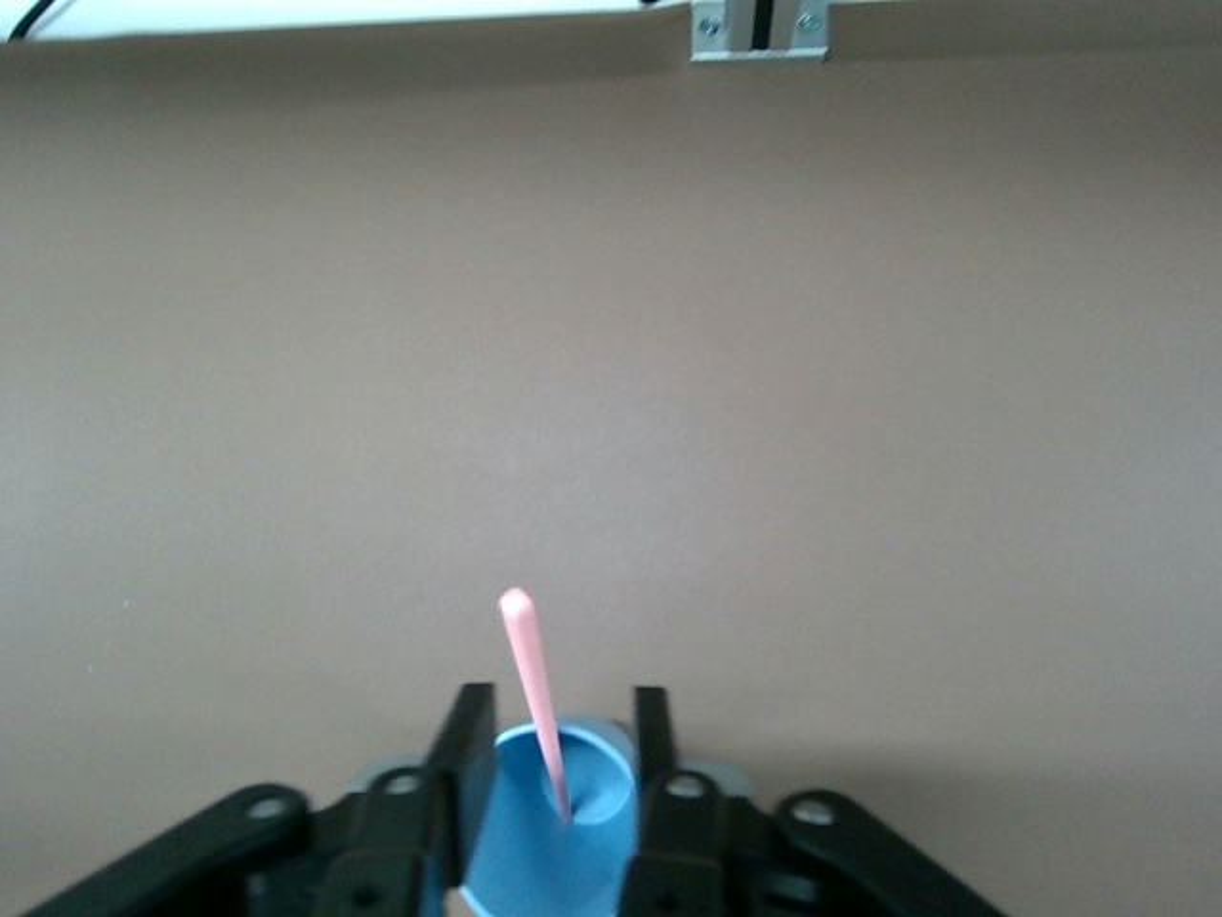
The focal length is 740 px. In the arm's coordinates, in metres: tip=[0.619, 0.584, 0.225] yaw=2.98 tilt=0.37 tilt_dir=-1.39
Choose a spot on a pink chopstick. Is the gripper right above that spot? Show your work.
Pink chopstick: at (520, 616)
Where the gripper would land: (649, 676)
Offset right in the picture ≈ -0.028 m
Offset up in the picture ≈ 0.027 m
Picture right, in the arm's axes = (cos(yaw), sin(yaw)) = (cos(2.98), sin(2.98)) = (-0.987, 0.161)
Picture up, in the arm's axes = (-sin(yaw), cos(yaw)) = (-0.161, -0.987)
Move = offset right × picture right + offset up × picture up = -0.028 × (-0.987, 0.161) + 0.027 × (-0.161, -0.987) = (0.023, -0.031) m
New position = tip + move = (0.619, 0.584) + (0.023, -0.031) = (0.642, 0.553) m
Length of the move = √(0.023² + (-0.031)²) = 0.039 m
Lined up (within 0.02 m)? 0.039 ≥ 0.02, so no
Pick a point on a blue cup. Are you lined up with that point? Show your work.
Blue cup: at (537, 864)
Where the gripper would land: (649, 676)
Offset right in the picture ≈ -0.043 m
Offset up in the picture ≈ -0.072 m
Picture right, in the arm's axes = (cos(yaw), sin(yaw)) = (cos(2.98), sin(2.98)) = (-0.987, 0.161)
Picture up, in the arm's axes = (-sin(yaw), cos(yaw)) = (-0.161, -0.987)
Move = offset right × picture right + offset up × picture up = -0.043 × (-0.987, 0.161) + (-0.072) × (-0.161, -0.987) = (0.054, 0.064) m
New position = tip + move = (0.619, 0.584) + (0.054, 0.064) = (0.673, 0.648) m
Length of the move = √(0.054² + 0.064²) = 0.084 m
Lined up (within 0.02 m)? 0.084 ≥ 0.02, so no
